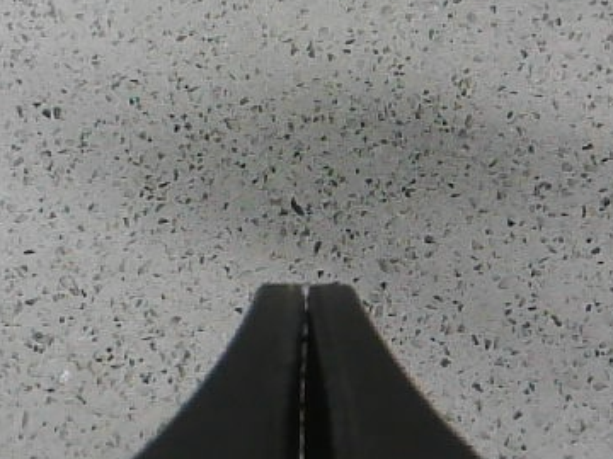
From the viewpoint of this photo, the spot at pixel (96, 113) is 26.1 cm away.
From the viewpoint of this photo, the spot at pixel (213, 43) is 26.1 cm away.
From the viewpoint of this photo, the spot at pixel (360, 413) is 8.1 cm away.
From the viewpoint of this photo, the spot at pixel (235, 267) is 25.0 cm away.
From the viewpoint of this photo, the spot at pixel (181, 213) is 25.4 cm away.
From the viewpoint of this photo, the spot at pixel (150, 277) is 25.2 cm away.
